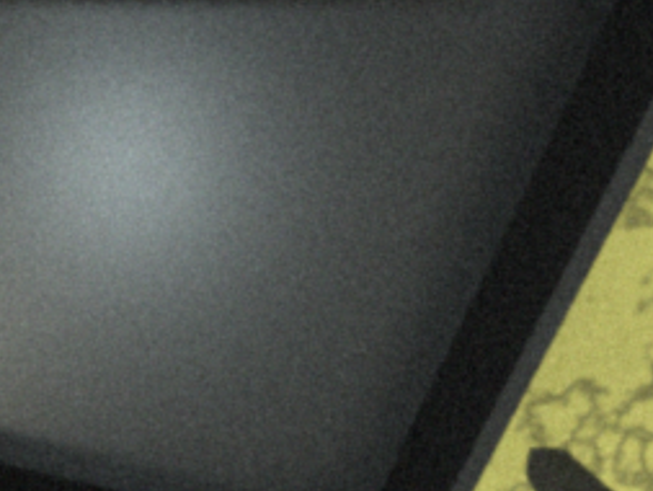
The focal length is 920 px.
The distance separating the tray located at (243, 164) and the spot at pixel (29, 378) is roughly 3.0 inches.
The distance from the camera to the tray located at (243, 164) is 8.2 inches.
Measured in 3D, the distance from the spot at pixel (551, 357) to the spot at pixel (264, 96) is 4.0 inches.
